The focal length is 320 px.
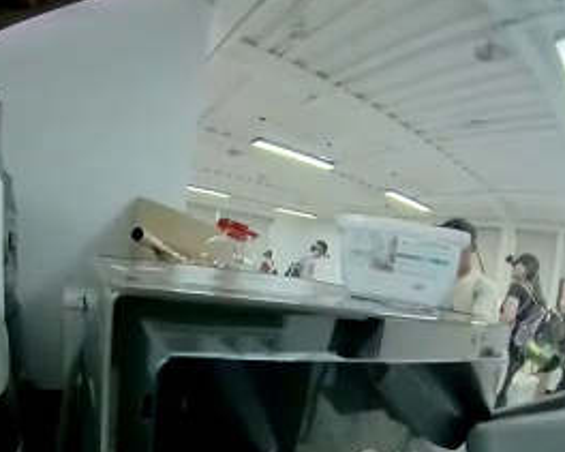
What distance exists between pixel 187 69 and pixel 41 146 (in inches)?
35.24

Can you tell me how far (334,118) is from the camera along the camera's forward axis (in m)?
3.971

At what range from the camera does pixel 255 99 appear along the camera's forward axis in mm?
3675

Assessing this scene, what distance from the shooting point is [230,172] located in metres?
5.599

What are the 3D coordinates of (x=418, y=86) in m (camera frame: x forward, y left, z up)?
(3.093, -1.271, 1.331)

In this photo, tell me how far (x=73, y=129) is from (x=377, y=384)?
65.33 inches

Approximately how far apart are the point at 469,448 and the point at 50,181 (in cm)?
162.9

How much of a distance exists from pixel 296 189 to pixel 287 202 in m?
0.361

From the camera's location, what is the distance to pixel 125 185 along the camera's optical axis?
1521mm

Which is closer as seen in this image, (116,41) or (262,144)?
(116,41)

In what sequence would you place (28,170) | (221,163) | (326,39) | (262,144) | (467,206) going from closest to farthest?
(28,170), (326,39), (262,144), (221,163), (467,206)

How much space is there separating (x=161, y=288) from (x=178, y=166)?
168.8cm

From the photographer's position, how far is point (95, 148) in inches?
55.81

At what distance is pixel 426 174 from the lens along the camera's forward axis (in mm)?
5234

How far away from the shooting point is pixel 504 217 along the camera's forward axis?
630.7 cm

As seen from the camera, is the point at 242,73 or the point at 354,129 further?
the point at 354,129

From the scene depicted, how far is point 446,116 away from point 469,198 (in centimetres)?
287.5

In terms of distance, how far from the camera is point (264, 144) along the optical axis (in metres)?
4.664

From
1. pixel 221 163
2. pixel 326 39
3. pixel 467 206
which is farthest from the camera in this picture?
pixel 467 206

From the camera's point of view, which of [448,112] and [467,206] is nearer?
[448,112]

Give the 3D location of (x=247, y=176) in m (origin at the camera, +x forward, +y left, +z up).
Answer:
(5.741, 0.590, 0.857)

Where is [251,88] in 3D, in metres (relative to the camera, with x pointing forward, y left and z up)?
(3.467, 0.285, 1.441)

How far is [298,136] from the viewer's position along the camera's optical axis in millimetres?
4510
